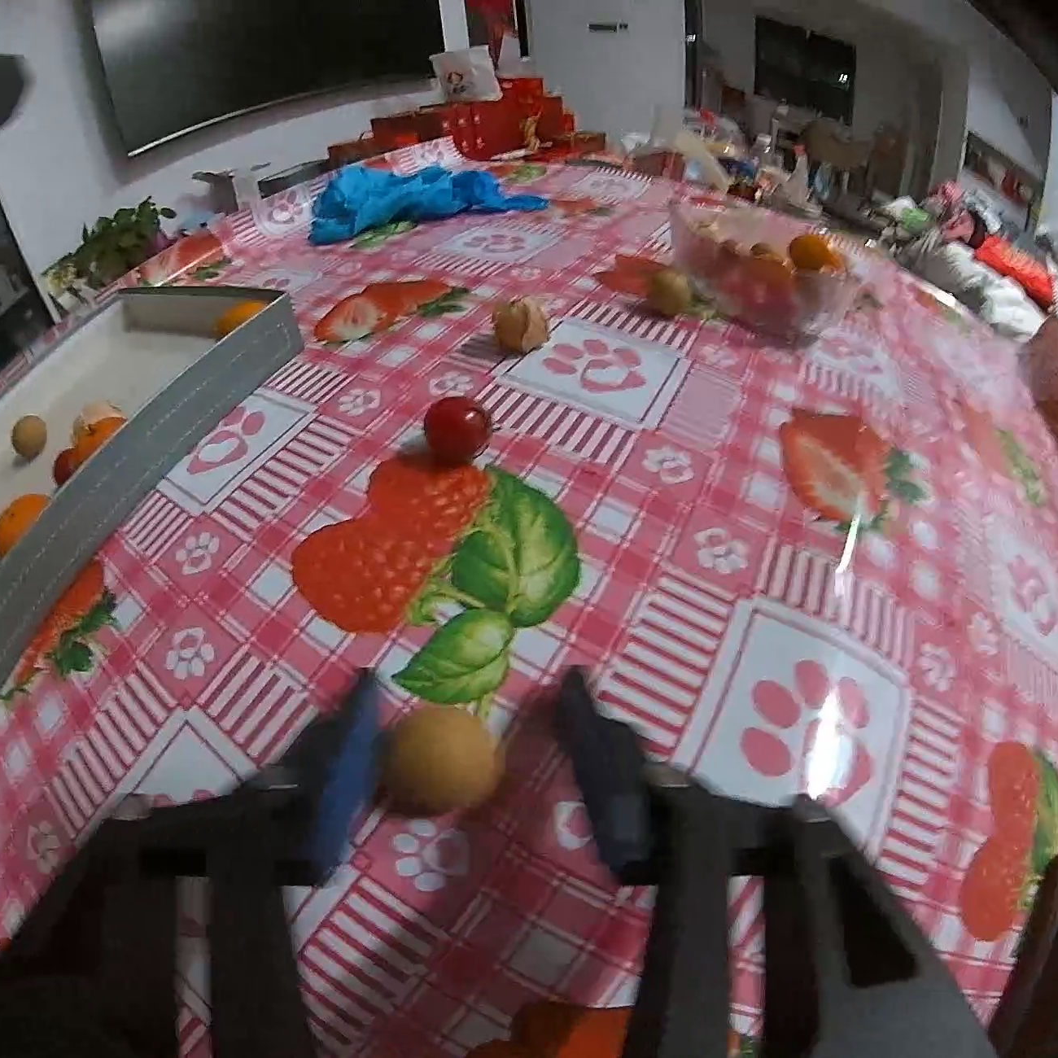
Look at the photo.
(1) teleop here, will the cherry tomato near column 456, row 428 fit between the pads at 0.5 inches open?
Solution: Nope.
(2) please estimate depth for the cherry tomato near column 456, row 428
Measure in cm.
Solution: About 16.9 centimetres.
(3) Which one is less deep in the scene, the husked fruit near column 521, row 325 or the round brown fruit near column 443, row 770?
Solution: The round brown fruit is nearer.
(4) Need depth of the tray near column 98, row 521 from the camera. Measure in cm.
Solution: Estimated at 16.9 centimetres.
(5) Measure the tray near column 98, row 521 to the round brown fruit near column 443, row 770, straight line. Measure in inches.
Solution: My estimate is 6.9 inches.
